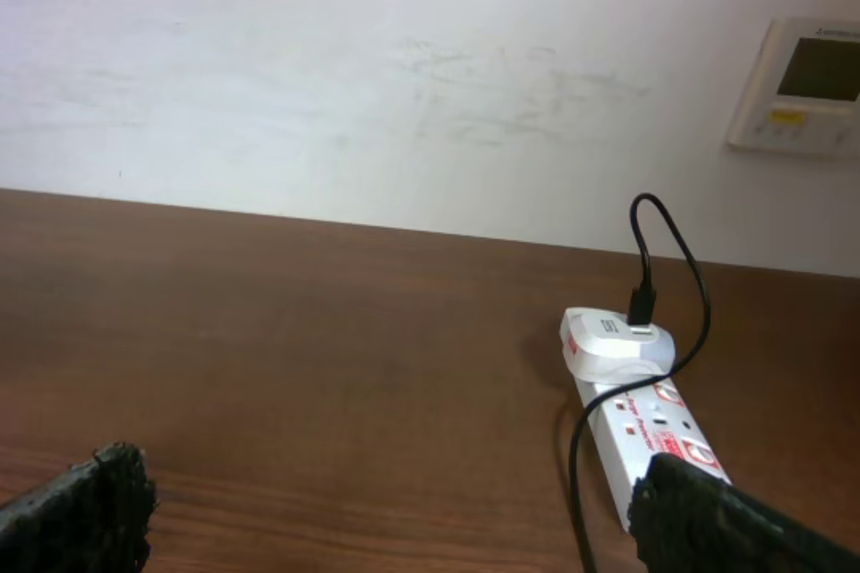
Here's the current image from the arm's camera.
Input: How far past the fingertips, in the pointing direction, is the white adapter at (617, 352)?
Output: 0.225m
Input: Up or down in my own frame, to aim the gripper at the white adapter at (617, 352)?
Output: down
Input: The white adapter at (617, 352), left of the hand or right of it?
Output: right
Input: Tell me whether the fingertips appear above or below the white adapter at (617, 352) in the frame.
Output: below
